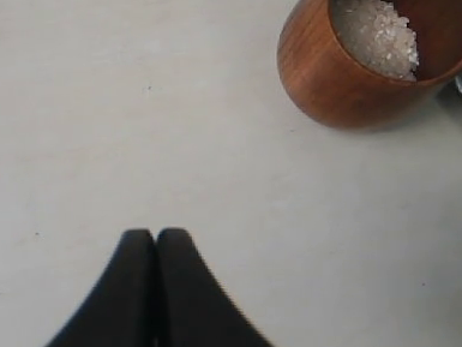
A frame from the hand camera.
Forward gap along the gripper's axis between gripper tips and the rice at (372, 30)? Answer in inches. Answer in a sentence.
Only counting the approach direction, the rice at (372, 30) is forward of the fingertip plane by 7.3 in.
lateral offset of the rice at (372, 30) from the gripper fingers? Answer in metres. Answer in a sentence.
The arm's lateral step to align the jaws with the rice at (372, 30) is 0.108 m right.
